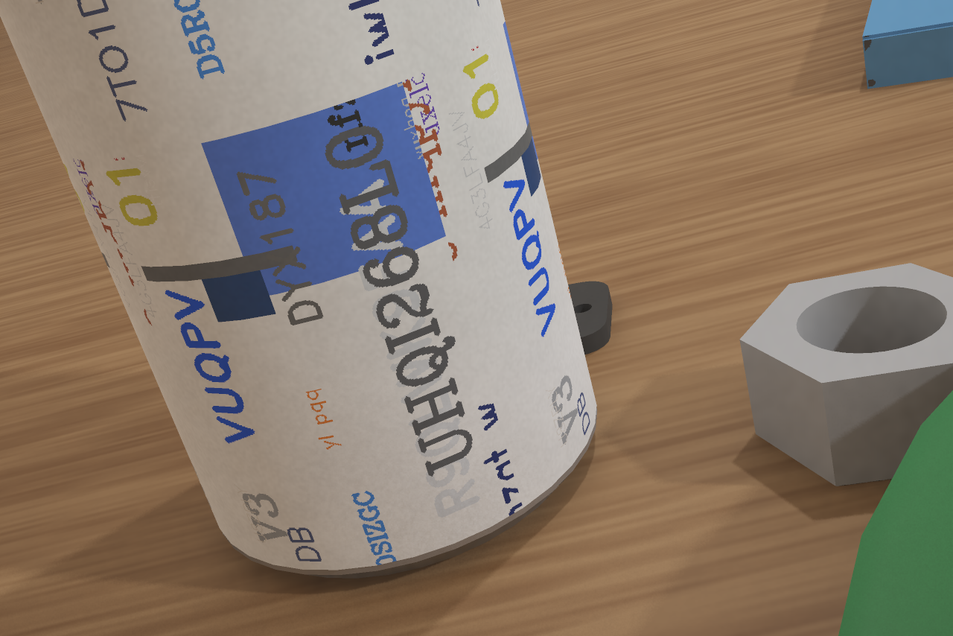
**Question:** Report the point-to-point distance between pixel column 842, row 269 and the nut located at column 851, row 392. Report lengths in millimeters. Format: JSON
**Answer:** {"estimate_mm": 72}

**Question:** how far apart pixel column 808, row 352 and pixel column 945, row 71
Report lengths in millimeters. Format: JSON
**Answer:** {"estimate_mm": 186}

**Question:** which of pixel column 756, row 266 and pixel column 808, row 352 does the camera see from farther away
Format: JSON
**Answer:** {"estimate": "pixel column 756, row 266"}

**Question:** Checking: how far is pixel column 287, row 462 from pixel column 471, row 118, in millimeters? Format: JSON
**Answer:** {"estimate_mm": 52}

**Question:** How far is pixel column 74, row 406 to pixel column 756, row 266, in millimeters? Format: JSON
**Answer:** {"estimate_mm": 155}

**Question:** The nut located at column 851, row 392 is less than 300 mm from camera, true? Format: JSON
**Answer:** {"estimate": true}

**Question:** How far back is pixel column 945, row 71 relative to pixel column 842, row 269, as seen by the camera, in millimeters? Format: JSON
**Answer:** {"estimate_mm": 90}

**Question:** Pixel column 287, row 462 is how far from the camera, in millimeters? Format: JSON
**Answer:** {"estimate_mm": 145}

